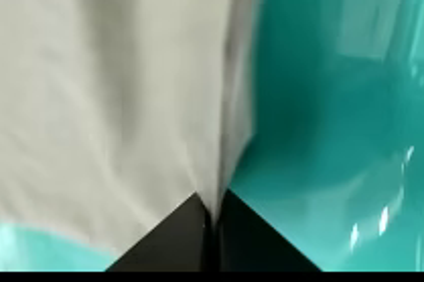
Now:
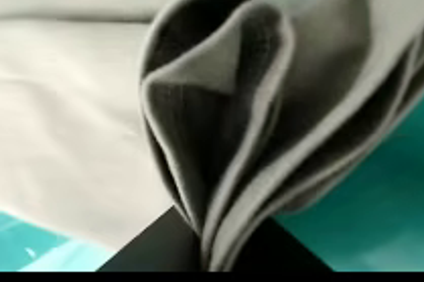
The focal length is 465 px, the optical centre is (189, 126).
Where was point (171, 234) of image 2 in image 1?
on the gripper
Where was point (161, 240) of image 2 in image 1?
on the gripper
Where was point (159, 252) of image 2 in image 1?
on the gripper
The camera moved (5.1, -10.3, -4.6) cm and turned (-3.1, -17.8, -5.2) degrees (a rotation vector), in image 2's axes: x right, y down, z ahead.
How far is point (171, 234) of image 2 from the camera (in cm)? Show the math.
Match in image 1: it moves with the camera, so can't triangulate
Depth by eye ≈ 12.4 cm
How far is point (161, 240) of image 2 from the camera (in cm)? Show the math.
Match in image 1: it moves with the camera, so can't triangulate
Depth by eye ≈ 12.0 cm
